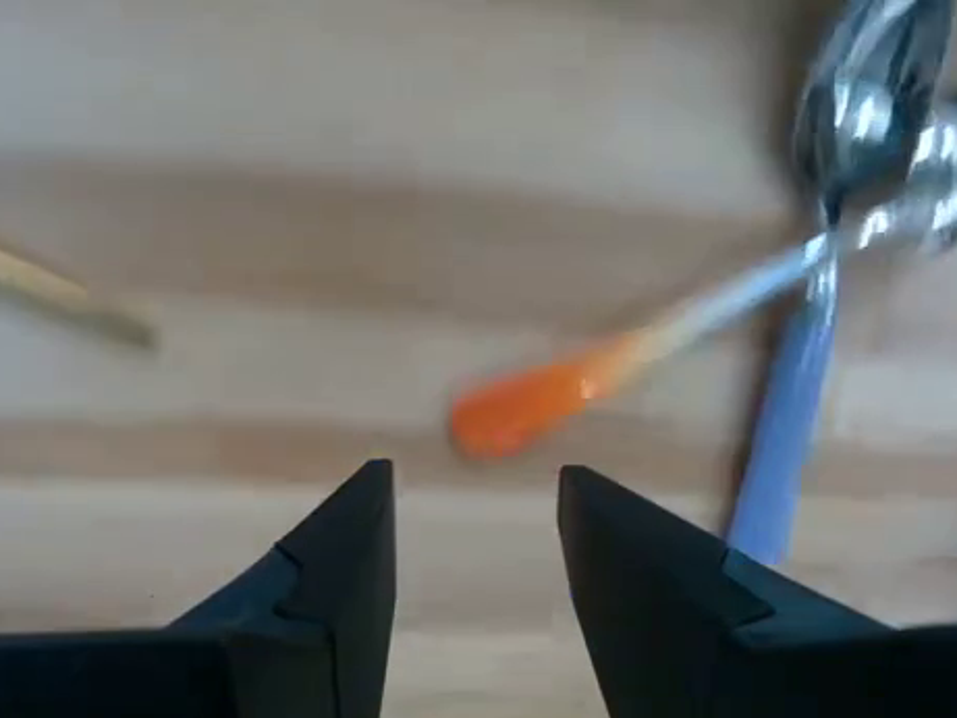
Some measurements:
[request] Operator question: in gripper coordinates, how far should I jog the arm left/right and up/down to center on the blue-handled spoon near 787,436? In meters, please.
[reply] In the end effector's frame, pointing the fingers straight at the blue-handled spoon near 787,436 calls for a shift of 0.089m to the right and 0.027m down.
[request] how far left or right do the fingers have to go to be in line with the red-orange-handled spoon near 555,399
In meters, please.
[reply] Compared with the fingertips, the red-orange-handled spoon near 555,399 sits off to the side by 0.021m to the right.
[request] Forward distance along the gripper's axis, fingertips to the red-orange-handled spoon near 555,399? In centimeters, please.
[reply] The gripper's remaining advance to be level with the red-orange-handled spoon near 555,399 is 6.4cm.
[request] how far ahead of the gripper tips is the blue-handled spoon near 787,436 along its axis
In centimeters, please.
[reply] Along the tool axis, the blue-handled spoon near 787,436 sits beyond the tool tip by 7.3cm.
